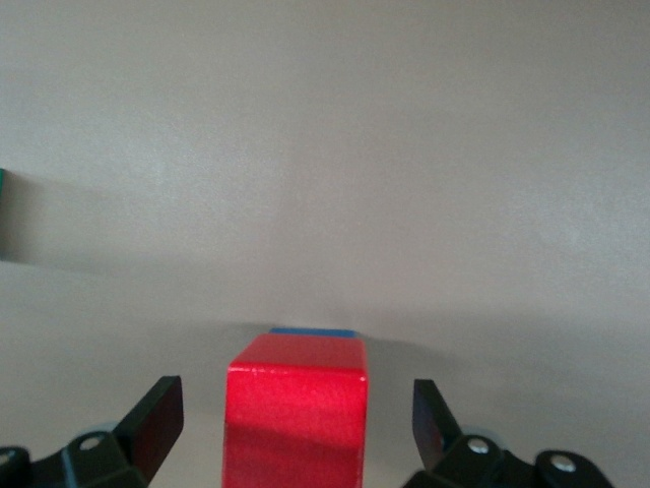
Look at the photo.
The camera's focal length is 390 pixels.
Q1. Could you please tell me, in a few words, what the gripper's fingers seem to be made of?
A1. Black plastic or metal, with metal screws

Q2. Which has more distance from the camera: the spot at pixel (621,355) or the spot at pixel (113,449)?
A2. the spot at pixel (621,355)

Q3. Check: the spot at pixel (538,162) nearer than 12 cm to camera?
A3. no

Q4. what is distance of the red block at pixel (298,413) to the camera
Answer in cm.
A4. 15.4 cm

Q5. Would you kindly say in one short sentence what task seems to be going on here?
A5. The gripper seems to be lining up to grasp a red block.

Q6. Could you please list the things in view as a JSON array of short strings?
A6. ["red block", "blue object behind the red block", "green object at the left edge", "two black gripper fingers", "pale grey surface"]

